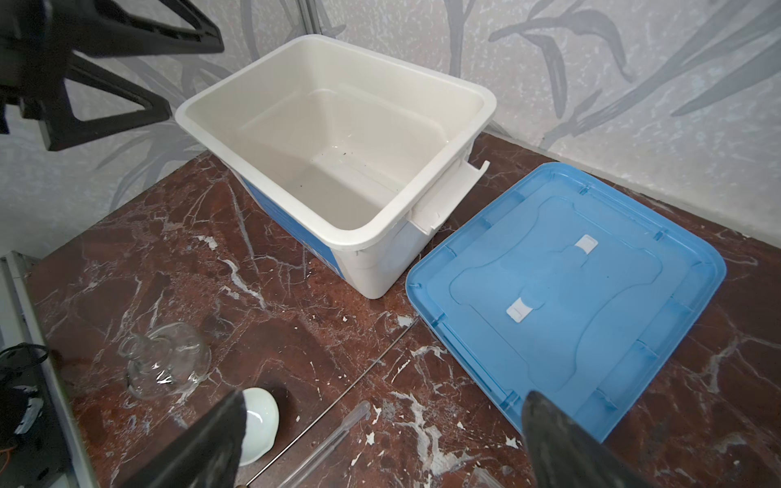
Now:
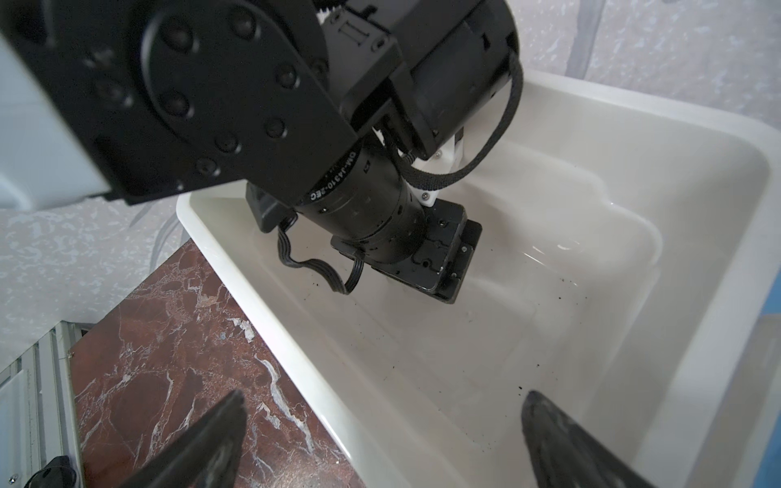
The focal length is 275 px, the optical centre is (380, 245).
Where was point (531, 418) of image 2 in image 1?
on the gripper
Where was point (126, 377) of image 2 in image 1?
[92, 284]
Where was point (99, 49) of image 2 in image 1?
moved
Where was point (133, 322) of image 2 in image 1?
[97, 245]
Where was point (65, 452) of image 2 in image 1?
[28, 342]
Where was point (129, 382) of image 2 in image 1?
[95, 287]
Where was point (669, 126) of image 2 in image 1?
[454, 83]
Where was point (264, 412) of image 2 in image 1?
[225, 291]
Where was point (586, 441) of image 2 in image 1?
on the gripper
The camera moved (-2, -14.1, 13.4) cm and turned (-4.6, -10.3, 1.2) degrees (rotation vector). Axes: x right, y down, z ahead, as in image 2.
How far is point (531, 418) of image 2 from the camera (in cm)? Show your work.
Same point in image 1: it moves with the camera, so can't triangulate
Depth ≈ 8.8 cm
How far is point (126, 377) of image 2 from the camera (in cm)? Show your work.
Same point in image 1: (92, 284)
Lens distortion: small, but non-square pixels can throw off triangulation
Depth ≈ 37.5 cm
